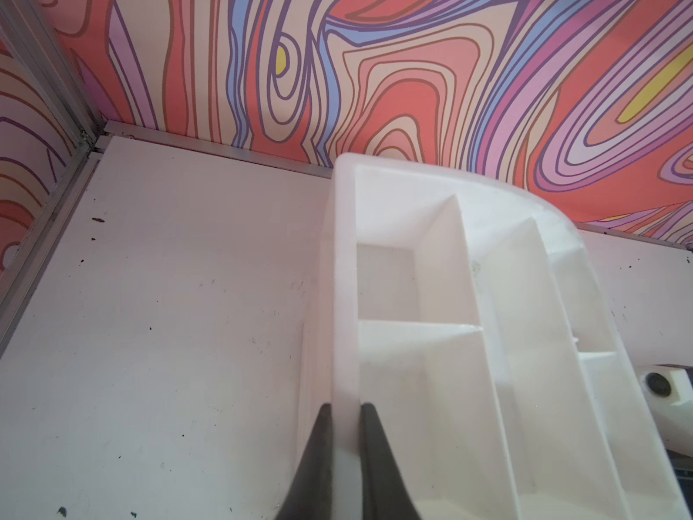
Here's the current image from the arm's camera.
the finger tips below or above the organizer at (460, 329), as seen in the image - below
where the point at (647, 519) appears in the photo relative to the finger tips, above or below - below
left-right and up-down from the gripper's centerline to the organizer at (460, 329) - 1.9 inches to the right, then 0.2 inches up
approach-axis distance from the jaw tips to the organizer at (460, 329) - 1.4 inches
